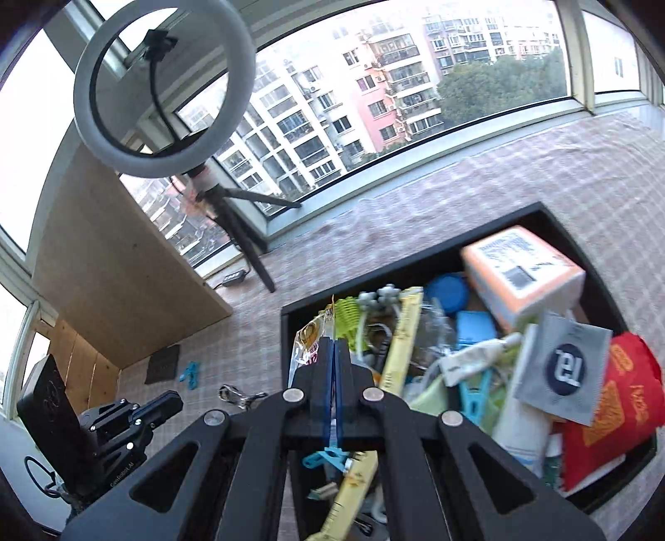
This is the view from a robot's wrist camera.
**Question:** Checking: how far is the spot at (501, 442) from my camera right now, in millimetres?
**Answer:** Roughly 123 mm.

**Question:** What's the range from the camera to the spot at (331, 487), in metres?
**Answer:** Roughly 0.168 m.

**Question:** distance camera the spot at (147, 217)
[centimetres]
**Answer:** Roughly 31.4 cm.

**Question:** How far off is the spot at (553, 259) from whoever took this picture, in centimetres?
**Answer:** Roughly 16.5 cm.

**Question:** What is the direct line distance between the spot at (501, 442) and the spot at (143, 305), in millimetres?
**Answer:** Roughly 571 mm.

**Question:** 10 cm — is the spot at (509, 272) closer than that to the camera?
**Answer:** No.

